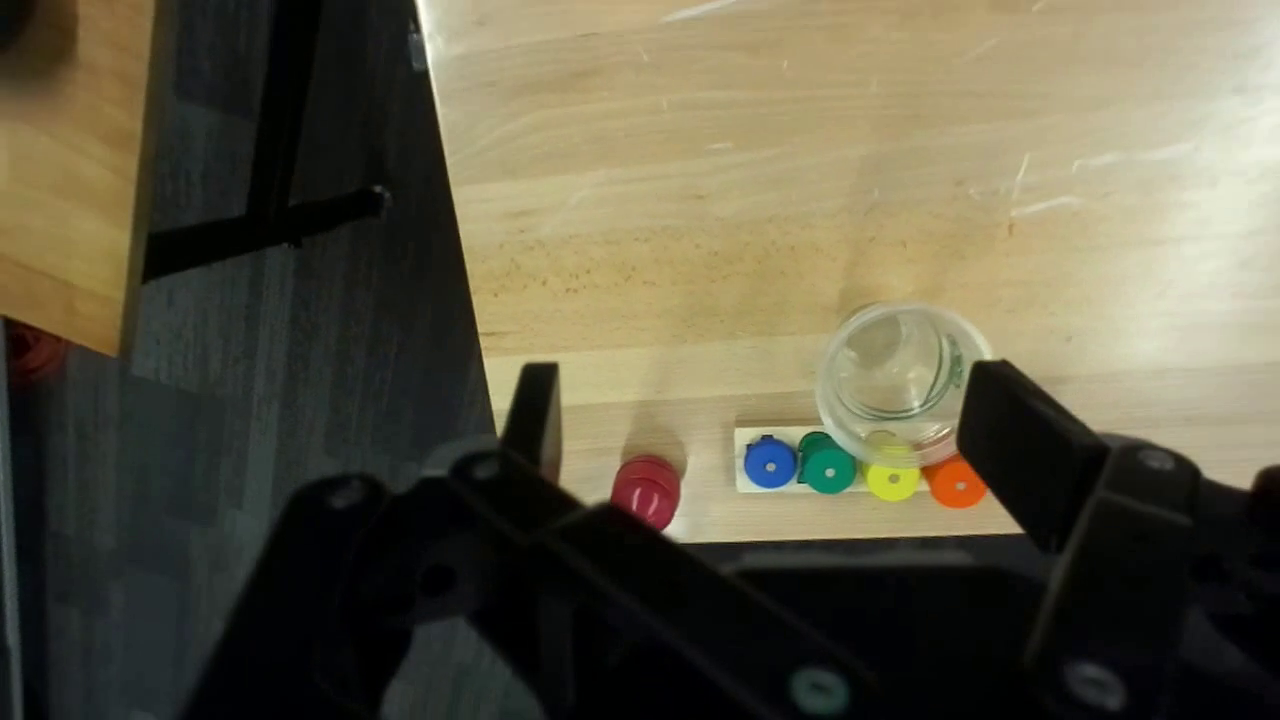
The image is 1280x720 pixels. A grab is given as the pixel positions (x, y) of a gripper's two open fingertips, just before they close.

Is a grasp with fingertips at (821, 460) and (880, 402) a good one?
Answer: Yes

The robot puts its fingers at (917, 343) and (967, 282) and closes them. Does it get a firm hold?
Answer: Yes

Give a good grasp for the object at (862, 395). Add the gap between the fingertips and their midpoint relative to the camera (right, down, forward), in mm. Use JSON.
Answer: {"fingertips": [[813, 313], [879, 341]], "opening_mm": 44, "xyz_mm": [124, -22, 446]}

